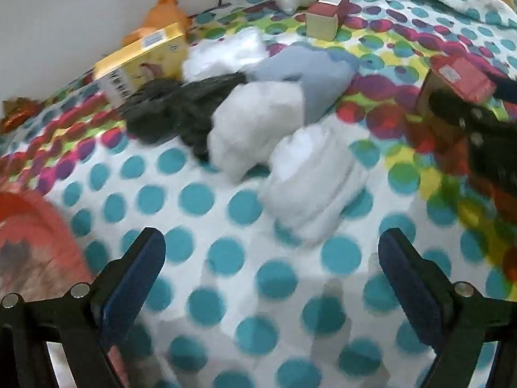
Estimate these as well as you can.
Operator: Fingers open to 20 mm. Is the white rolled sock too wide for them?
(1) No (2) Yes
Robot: 2
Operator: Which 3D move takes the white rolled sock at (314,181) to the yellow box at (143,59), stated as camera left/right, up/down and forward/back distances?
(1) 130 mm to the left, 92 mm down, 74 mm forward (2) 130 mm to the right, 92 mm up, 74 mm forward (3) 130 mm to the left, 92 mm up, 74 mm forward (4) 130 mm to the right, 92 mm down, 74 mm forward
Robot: 3
